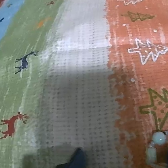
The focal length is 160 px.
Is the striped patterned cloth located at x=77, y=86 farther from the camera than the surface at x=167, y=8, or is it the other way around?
The surface at x=167, y=8.
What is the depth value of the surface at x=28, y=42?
About 21.4 centimetres.
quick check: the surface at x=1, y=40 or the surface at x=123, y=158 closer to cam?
The surface at x=123, y=158.
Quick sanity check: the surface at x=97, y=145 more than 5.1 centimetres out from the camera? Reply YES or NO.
YES.
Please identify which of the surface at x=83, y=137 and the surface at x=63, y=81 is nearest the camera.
The surface at x=83, y=137.
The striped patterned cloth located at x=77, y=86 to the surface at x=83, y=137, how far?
About 4.9 centimetres.
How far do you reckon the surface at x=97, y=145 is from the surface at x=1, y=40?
About 24.1 centimetres.
